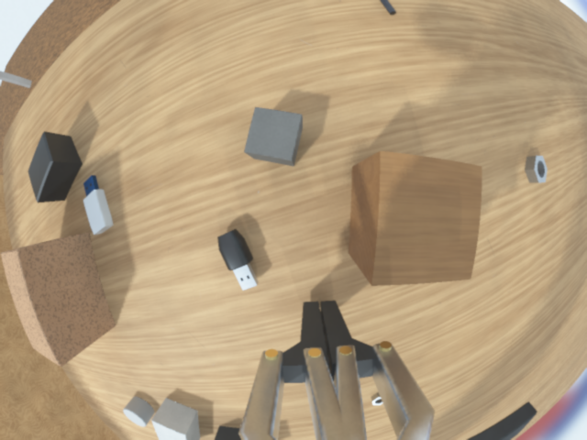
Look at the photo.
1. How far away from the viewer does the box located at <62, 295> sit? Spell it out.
Nine centimetres.
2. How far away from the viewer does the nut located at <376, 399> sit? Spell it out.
Twelve centimetres.
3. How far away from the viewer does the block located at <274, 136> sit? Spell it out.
Nine centimetres.
